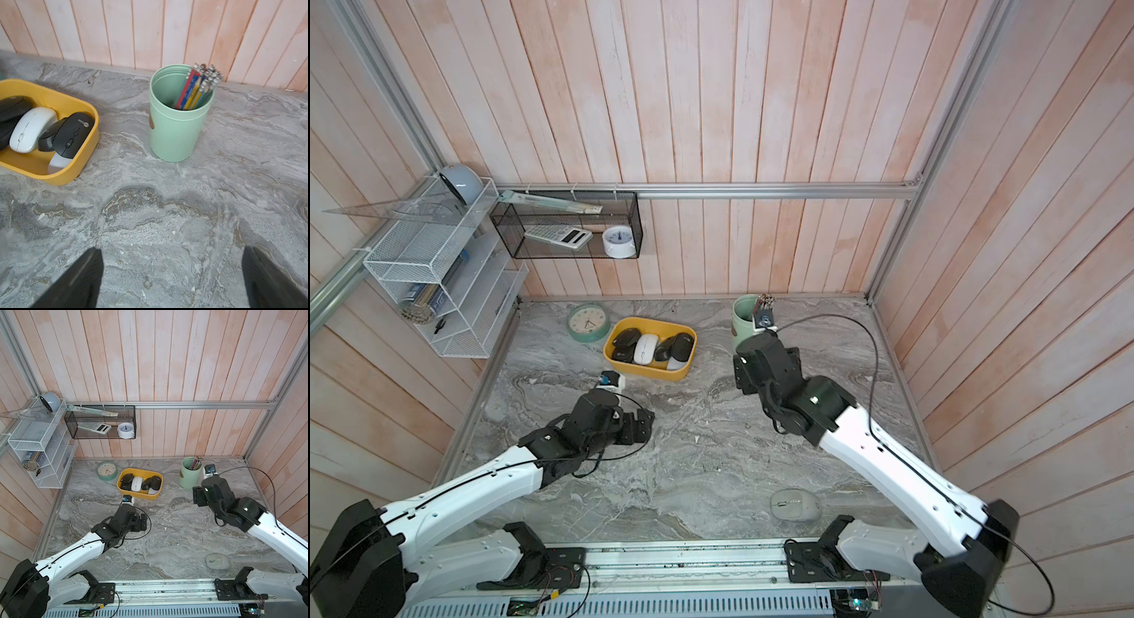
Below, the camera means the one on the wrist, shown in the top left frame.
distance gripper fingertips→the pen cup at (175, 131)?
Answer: 26.4 cm
